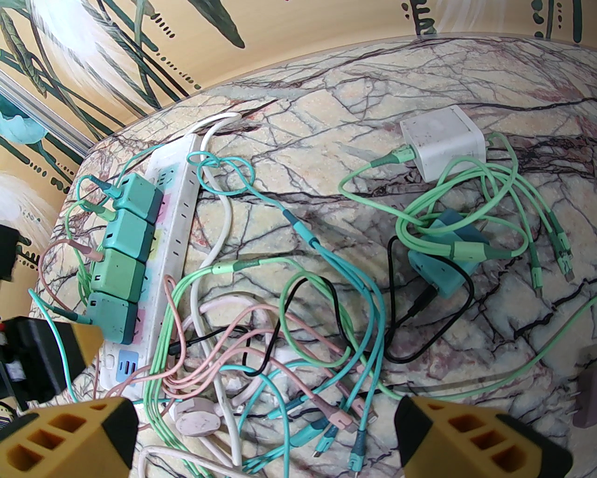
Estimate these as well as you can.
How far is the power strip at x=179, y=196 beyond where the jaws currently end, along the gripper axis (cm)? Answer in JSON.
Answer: {"answer_cm": 24.6}
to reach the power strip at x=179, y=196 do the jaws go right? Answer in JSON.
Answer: {"answer": false}
